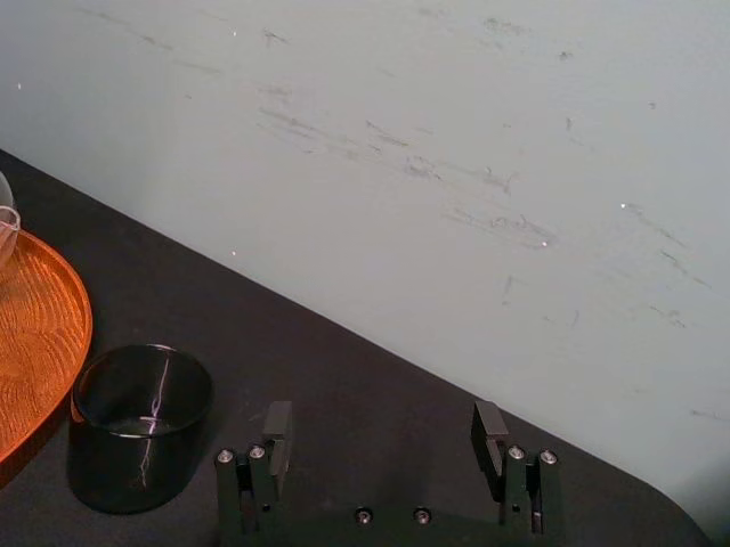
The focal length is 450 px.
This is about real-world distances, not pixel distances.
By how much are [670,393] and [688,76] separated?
245 millimetres

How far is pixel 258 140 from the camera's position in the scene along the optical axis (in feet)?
1.33

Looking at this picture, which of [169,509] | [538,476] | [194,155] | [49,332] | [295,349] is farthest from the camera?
[194,155]

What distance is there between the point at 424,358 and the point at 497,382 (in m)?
0.07

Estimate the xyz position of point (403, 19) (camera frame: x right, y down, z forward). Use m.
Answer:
(0.027, -0.194, 0.332)

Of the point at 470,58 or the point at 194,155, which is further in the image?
the point at 194,155

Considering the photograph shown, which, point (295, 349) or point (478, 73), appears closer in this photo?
point (478, 73)

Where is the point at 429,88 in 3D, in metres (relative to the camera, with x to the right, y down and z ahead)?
(0.048, -0.148, 0.344)

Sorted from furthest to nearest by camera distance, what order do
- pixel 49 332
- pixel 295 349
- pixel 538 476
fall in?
pixel 295 349 → pixel 49 332 → pixel 538 476

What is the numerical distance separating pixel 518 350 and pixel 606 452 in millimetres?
128

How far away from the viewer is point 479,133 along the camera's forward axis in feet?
1.13

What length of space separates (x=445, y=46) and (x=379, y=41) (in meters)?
0.05

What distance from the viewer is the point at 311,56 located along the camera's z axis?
36.3 cm

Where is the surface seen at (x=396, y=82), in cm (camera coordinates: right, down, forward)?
(2.3, -15.5, 35.0)

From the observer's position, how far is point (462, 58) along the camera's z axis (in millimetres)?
329

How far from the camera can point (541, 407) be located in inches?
16.13

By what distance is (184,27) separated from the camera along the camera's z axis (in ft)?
1.27

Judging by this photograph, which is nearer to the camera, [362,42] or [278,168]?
[362,42]

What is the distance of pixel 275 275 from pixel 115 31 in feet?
0.88

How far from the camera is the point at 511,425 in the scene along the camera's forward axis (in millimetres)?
399

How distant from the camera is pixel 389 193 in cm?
38.4

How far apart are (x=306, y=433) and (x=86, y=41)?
1.375ft

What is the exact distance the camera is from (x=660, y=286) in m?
0.34
